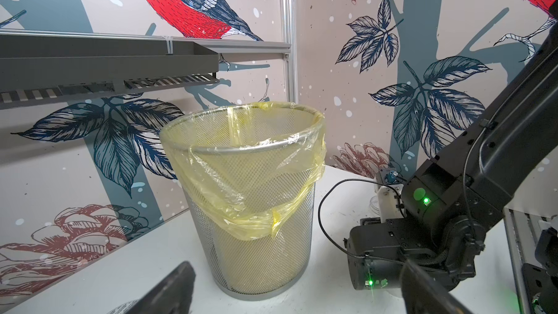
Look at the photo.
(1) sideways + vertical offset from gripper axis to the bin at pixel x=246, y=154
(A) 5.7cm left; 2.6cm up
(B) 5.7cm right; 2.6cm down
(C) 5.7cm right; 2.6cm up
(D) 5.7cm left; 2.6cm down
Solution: (D) 5.7cm left; 2.6cm down
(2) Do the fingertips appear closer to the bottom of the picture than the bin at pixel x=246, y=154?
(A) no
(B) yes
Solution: (B) yes
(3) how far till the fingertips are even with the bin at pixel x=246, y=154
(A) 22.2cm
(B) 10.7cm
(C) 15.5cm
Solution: (C) 15.5cm
